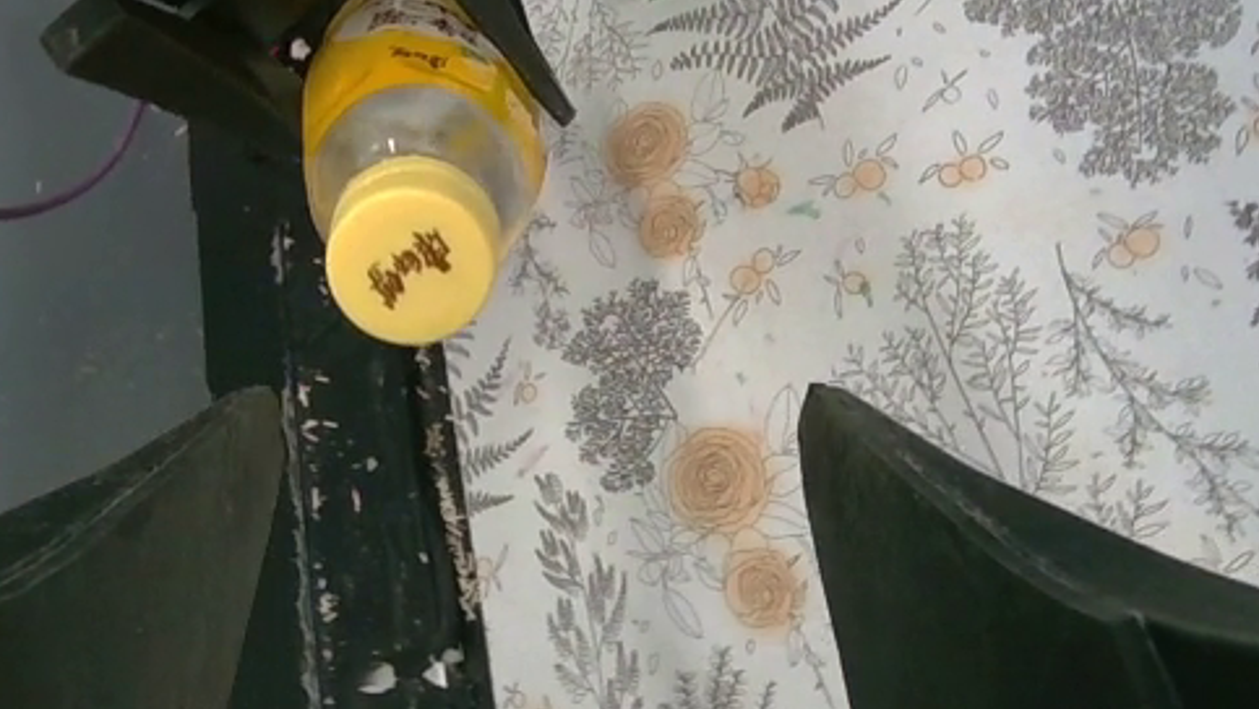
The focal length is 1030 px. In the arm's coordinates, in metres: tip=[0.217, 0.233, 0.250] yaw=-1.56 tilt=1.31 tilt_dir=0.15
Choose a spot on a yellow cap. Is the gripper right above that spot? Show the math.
Yellow cap: pixel (413, 246)
Spot straight below the gripper: (881, 577)
Offset right in the image ≈ -0.026 m
Offset up in the image ≈ 0.032 m
Image right, in the arm's axes = (cos(yaw), sin(yaw)) = (cos(-1.56), sin(-1.56)) = (0.011, -1.000)
Image up, in the arm's axes = (-sin(yaw), cos(yaw)) = (1.000, 0.011)
Move = offset right × image right + offset up × image up = -0.026 × (0.011, -1.000) + 0.032 × (1.000, 0.011) = (0.032, 0.026) m
New position = tip + move = (0.217, 0.233) + (0.032, 0.026) = (0.249, 0.259) m
Length of the move = √(0.032² + 0.026²) = 0.041 m
Lined up (within 0.02 m)? 0.041 ≥ 0.02, so no
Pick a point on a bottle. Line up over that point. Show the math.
Bottle: pixel (420, 121)
Spot straight below the gripper: (881, 577)
Offset right in the image ≈ -0.037 m
Offset up in the image ≈ 0.068 m
Image right, in the arm's axes = (cos(yaw), sin(yaw)) = (cos(-1.56), sin(-1.56)) = (0.011, -1.000)
Image up, in the arm's axes = (-sin(yaw), cos(yaw)) = (1.000, 0.011)
Move = offset right × image right + offset up × image up = -0.037 × (0.011, -1.000) + 0.068 × (1.000, 0.011) = (0.068, 0.038) m
New position = tip + move = (0.217, 0.233) + (0.068, 0.038) = (0.285, 0.271) m
Length of the move = √(0.068² + 0.038²) = 0.078 m
Lined up before moving (within 0.02 m)? 0.078 ≥ 0.02, so no
